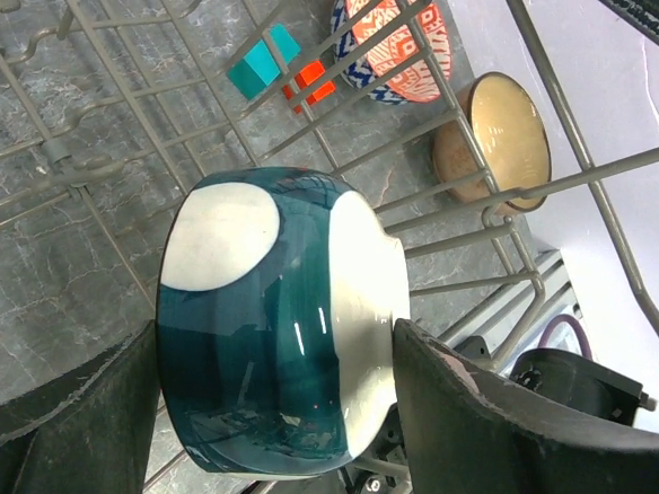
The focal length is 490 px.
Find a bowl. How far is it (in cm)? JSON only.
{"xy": [284, 287], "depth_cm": 12.5}
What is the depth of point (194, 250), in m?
0.13
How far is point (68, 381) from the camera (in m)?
0.10
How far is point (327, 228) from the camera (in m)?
0.13
